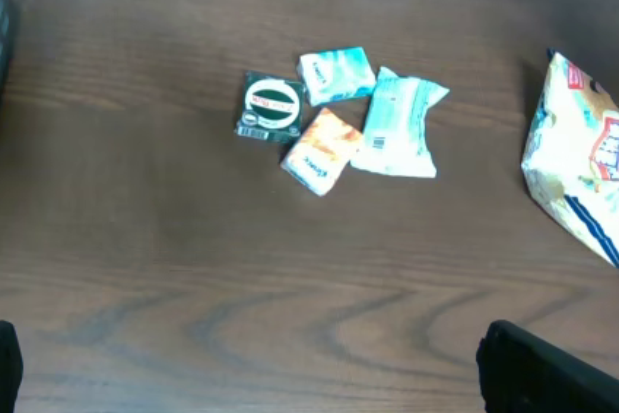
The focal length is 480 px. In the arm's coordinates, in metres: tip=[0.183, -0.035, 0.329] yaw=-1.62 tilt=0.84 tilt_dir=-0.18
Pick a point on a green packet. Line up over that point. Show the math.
Green packet: pixel (273, 99)
Where the gripper would land: (185, 362)
Gap right in the picture ≈ 0.073 m
Gap up in the picture ≈ 0.250 m
Picture right, in the arm's axes = (cos(yaw), sin(yaw)) = (cos(-1.62), sin(-1.62)) = (-0.049, -0.999)
Picture up, in the arm's axes = (-sin(yaw), cos(yaw)) = (0.999, -0.049)
Move = gap right * picture right + gap up * picture up = 0.073 * (-0.049, -0.999) + 0.250 * (0.999, -0.049) = (0.246, -0.085) m
New position = tip + move = (0.183, -0.035) + (0.246, -0.085) = (0.429, -0.120) m
Distance to move = sqrt(0.246^2 + (-0.085)^2) = 0.260 m
Lined up to begin with (within 0.02 m)? 0.260 >= 0.02, so no
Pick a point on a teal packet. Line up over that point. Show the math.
Teal packet: pixel (335, 70)
Where the gripper would land: (185, 362)
Gap right in the picture ≈ 0.137 m
Gap up in the picture ≈ 0.286 m
Picture right, in the arm's axes = (cos(yaw), sin(yaw)) = (cos(-1.62), sin(-1.62)) = (-0.049, -0.999)
Picture up, in the arm's axes = (-sin(yaw), cos(yaw)) = (0.999, -0.049)
Move = gap right * picture right + gap up * picture up = 0.137 * (-0.049, -0.999) + 0.286 * (0.999, -0.049) = (0.279, -0.151) m
New position = tip + move = (0.183, -0.035) + (0.279, -0.151) = (0.462, -0.186) m
Distance to move = sqrt(0.279^2 + (-0.151)^2) = 0.317 m
Lined up to begin with (within 0.02 m)? 0.317 >= 0.02, so no
